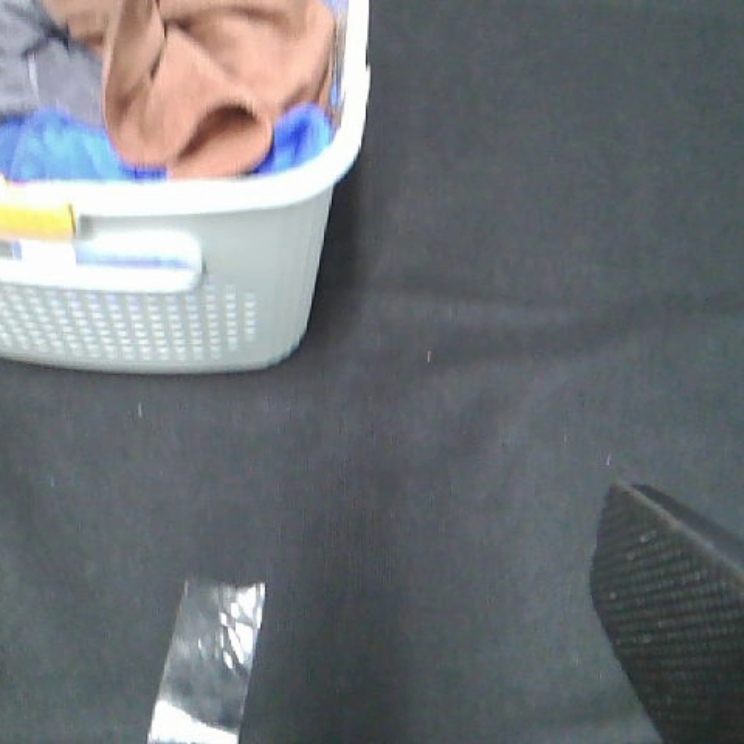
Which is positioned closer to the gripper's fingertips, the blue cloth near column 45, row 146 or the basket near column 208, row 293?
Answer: the basket
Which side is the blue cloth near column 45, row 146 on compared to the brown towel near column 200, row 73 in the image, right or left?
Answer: left
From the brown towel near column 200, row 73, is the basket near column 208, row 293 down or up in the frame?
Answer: down
